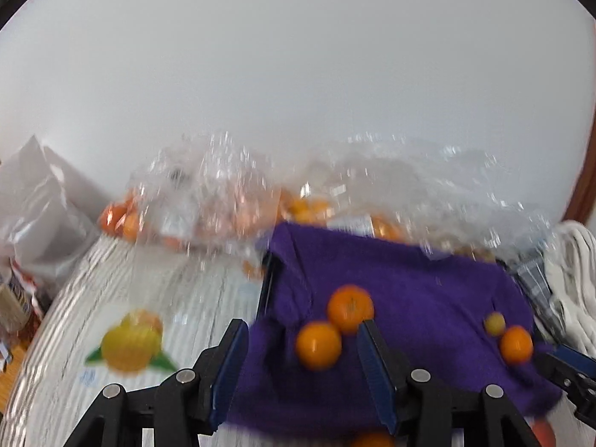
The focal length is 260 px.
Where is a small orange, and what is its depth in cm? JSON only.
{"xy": [319, 345], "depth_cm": 17.8}
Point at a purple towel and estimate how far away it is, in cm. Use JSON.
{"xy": [414, 317], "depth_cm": 24.8}
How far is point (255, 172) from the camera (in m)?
0.28
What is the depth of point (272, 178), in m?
0.29
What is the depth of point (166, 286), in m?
0.23
